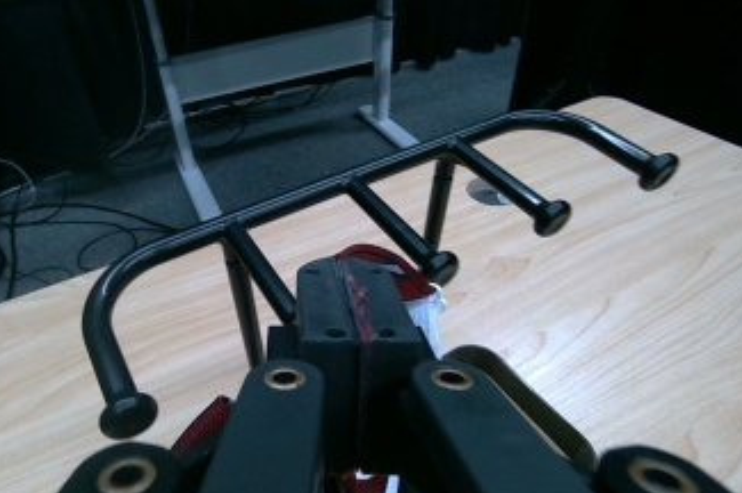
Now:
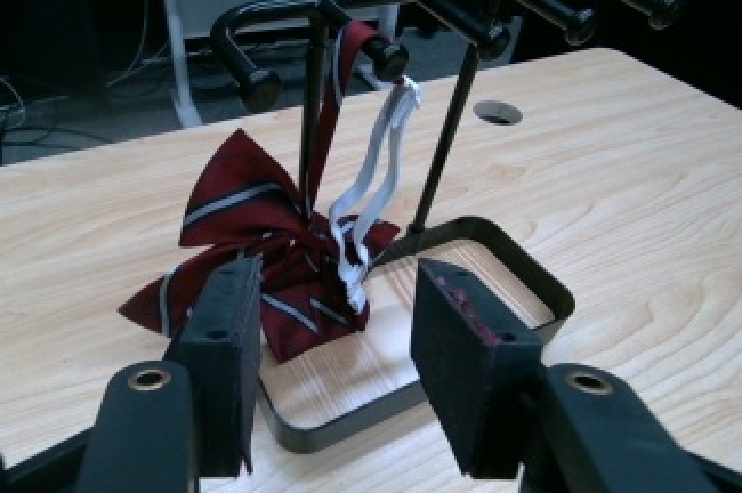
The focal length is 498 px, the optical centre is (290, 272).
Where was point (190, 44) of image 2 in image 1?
[189, 107]
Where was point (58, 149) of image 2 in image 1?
[68, 225]
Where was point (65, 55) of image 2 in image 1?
[67, 135]
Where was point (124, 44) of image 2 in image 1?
[126, 114]
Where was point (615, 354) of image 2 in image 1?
out of view
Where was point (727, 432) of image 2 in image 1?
out of view
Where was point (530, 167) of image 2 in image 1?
[535, 258]
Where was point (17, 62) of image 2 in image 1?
[23, 145]
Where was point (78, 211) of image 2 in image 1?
[46, 364]
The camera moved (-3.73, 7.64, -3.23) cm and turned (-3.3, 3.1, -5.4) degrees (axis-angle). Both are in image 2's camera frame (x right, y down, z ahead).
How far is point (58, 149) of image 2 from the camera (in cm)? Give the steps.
Match in image 1: (68, 225)
Lens distortion: small
Without the rotation = (68, 225) rotated by (3.3, -3.1, 5.4) degrees = (40, 172)
Disparity in y = 172 - 149 = 23 px
Pixels from centre = 172 - 272 = -100 px
Depth = (focal length * move down - pixels from centre * move ahead) / disparity = (498 * 7.64 - (-100) * (-3.23)) / 23 = (3804.72 - 323) / 23 = 3481.72 / 23 = 151.4 cm
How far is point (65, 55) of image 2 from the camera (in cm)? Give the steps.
Match in image 1: (67, 135)
Lens distortion: small
Without the rotation = (67, 135) rotated by (3.3, -3.1, 5.4) degrees = (45, 77)
Disparity in y = 77 - 55 = 22 px
Pixels from centre = 77 - 272 = -195 px
Depth = (focal length * move down - pixels from centre * move ahead) / disparity = (498 * 7.64 - (-195) * (-3.23)) / 22 = (3804.72 - 629.85) / 22 = 3174.87 / 22 = 144.3 cm
